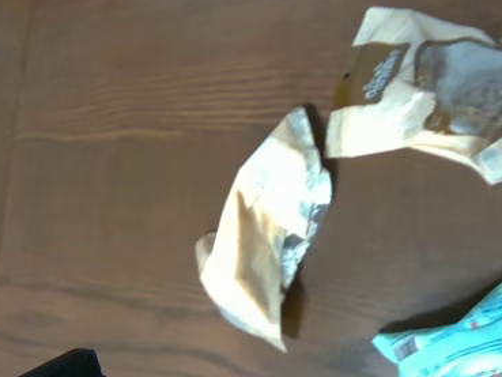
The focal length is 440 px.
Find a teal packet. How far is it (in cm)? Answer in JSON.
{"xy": [450, 355], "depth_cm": 32.2}
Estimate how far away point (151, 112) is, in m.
0.515
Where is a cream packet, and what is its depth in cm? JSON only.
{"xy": [248, 255], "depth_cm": 38.5}
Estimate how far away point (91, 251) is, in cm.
52.7
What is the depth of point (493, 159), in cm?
33.0
